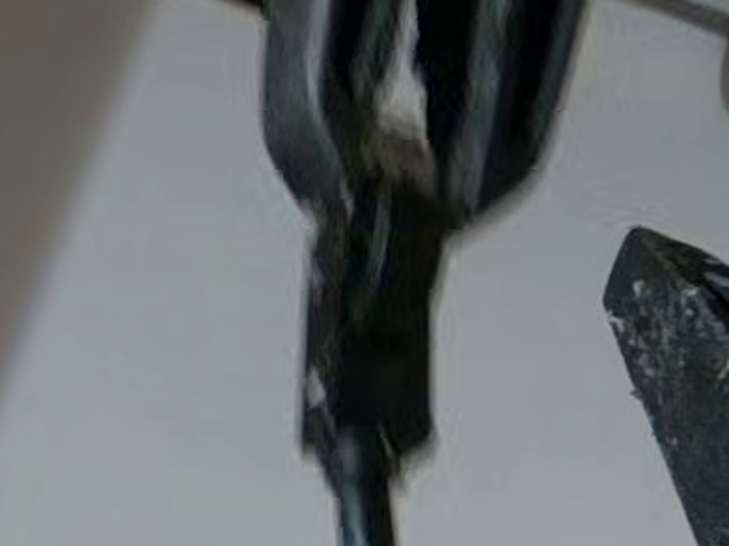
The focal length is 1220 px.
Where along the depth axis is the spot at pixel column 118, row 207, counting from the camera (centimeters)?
44.8 centimeters

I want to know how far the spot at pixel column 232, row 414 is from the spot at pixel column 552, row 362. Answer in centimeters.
13.3 centimeters

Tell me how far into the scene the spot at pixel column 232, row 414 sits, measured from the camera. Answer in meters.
0.427 meters

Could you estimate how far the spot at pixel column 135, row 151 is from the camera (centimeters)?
46.3 centimeters

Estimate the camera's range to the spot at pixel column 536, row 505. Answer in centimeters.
46.0 centimeters

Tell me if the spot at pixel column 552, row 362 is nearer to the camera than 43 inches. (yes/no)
Yes

